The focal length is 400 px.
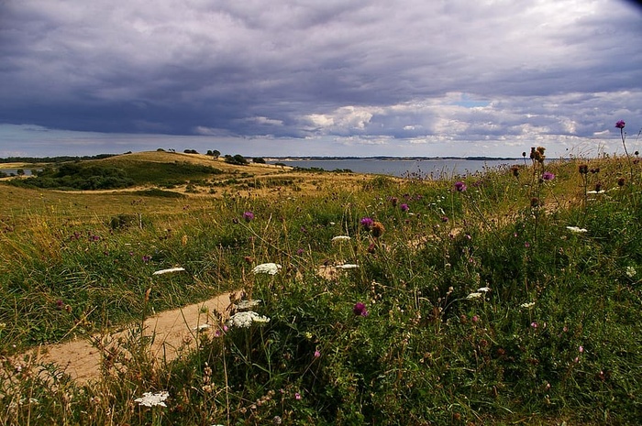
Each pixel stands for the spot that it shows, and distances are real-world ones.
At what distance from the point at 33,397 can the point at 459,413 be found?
2.36 m

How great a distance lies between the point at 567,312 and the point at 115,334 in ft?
12.8

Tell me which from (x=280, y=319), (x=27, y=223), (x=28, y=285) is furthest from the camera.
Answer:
(x=27, y=223)

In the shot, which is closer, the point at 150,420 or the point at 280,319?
the point at 150,420

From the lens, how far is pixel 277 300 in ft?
8.96

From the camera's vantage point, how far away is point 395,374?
2.30 meters

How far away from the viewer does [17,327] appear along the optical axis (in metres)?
3.69

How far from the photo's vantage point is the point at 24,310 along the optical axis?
4.30 m

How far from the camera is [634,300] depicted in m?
3.13

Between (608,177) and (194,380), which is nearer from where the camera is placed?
(194,380)

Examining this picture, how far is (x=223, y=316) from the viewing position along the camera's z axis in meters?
2.93

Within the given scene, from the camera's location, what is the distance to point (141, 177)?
162ft

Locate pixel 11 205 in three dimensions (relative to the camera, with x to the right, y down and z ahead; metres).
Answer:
(-12.17, -0.29, 15.91)

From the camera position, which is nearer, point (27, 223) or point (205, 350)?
point (205, 350)

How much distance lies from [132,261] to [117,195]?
2871cm

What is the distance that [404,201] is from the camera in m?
8.24

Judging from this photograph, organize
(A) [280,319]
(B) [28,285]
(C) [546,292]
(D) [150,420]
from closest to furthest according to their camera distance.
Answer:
(D) [150,420] < (A) [280,319] < (C) [546,292] < (B) [28,285]

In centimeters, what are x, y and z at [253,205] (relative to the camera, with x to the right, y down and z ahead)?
(-141, -15, 845)

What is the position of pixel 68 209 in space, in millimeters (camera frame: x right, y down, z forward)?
(-6718, -98, 10758)

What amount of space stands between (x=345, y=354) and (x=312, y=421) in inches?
15.7

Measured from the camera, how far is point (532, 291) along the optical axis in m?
3.21

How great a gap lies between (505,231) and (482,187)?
4712mm

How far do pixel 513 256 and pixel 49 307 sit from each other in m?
4.72
